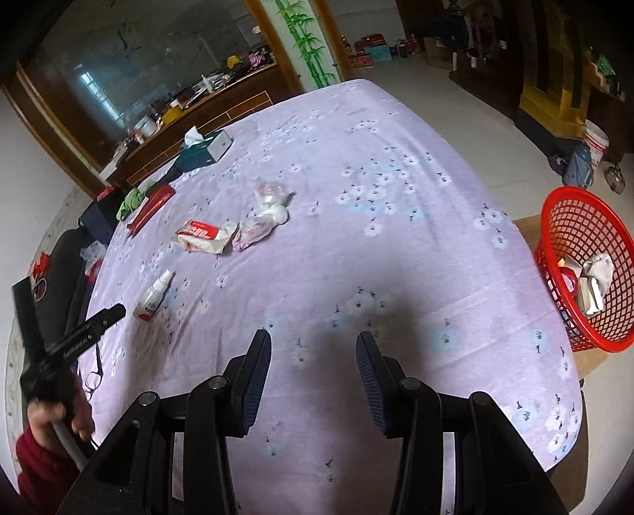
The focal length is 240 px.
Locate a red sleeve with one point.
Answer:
(39, 459)

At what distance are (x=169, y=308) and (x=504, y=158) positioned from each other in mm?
1875

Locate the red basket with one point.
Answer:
[554, 222]

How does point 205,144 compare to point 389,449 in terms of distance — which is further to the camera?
point 205,144

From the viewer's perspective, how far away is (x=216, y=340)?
0.263m

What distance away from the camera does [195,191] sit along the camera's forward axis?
475mm

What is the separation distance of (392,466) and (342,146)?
430 millimetres

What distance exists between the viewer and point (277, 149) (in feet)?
1.434

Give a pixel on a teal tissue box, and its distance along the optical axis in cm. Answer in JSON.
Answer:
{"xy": [206, 147], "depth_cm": 47.4}

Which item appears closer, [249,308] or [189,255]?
[249,308]

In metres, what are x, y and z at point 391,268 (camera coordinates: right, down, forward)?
(0.078, -0.005, 0.232)

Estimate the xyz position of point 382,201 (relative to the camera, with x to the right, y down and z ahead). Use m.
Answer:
(0.085, -0.087, 0.277)

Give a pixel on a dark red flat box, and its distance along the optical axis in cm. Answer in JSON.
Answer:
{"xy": [152, 208], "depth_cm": 50.9}

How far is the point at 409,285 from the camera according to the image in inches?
8.51

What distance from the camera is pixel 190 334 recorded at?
0.923 ft

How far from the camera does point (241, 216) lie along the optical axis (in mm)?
360

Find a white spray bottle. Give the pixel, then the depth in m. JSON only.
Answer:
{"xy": [154, 297], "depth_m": 0.320}

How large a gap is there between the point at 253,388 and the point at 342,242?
21.0cm

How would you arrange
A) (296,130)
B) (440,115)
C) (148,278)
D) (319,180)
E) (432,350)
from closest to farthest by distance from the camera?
1. (432,350)
2. (319,180)
3. (148,278)
4. (296,130)
5. (440,115)

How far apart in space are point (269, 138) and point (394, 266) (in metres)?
0.423

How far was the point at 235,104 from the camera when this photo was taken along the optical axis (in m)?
0.861

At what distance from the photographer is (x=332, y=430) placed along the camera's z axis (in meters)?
0.175

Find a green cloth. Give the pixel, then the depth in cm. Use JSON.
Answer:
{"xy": [130, 201], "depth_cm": 57.7}
